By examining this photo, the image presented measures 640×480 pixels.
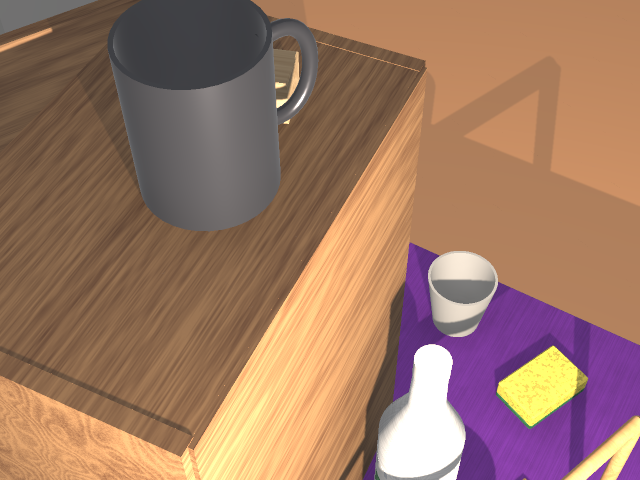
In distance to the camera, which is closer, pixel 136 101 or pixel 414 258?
pixel 136 101

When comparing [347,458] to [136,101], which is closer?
[136,101]

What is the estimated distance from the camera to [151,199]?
543mm

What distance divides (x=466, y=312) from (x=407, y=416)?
293 mm

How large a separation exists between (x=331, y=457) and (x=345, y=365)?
4.39 inches

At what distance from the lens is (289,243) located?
1.767ft

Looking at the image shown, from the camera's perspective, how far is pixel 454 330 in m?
1.077

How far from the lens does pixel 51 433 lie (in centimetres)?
51.3

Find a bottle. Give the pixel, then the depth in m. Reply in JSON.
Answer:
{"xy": [422, 425], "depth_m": 0.760}

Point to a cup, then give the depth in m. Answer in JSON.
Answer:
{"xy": [463, 287], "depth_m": 1.107}

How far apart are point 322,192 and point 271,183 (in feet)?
0.113

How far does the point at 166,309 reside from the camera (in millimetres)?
509

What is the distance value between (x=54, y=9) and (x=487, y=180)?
1.067 metres

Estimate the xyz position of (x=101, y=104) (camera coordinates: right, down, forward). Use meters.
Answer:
(-0.147, -0.091, 0.618)

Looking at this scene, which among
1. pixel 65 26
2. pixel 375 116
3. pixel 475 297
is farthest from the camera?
pixel 475 297

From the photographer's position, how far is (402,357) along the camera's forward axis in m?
1.074

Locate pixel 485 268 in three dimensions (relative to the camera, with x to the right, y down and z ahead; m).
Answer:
(0.192, 0.033, 1.068)

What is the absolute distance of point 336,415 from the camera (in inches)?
29.23

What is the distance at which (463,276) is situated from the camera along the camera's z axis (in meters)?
1.095
